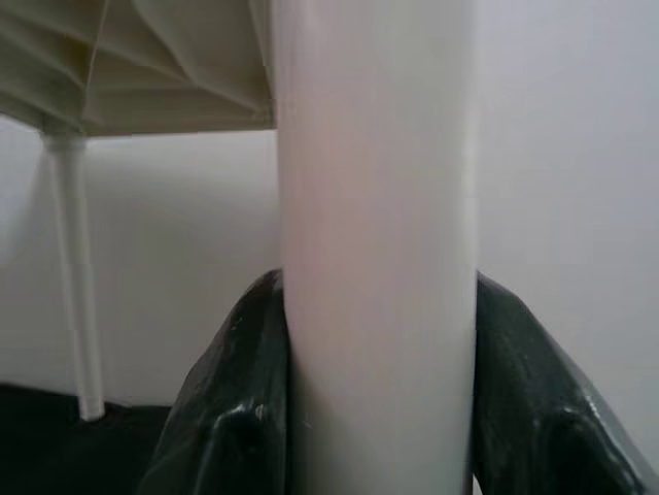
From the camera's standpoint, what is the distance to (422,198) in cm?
6.3

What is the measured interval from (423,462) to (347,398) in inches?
0.62

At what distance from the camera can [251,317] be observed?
0.071 m

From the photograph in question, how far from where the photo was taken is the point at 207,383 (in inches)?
2.42

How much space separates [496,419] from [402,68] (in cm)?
5.5

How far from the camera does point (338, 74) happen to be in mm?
63

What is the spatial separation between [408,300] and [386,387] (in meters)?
0.014

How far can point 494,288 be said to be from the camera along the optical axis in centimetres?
7.7

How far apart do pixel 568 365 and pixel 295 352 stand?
41 millimetres

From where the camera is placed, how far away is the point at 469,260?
0.069 metres

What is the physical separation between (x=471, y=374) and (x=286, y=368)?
30 millimetres

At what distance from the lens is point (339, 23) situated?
6.2 cm

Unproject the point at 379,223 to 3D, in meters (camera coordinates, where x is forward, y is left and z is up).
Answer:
(0.063, -0.008, 0.003)

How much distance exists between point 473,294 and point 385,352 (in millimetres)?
19

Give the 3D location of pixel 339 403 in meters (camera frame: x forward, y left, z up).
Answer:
(0.065, -0.002, -0.025)

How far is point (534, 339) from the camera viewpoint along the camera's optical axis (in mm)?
65

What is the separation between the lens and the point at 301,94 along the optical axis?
0.066 meters

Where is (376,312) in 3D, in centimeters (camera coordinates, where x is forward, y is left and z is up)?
(6.3, -0.7, -1.1)
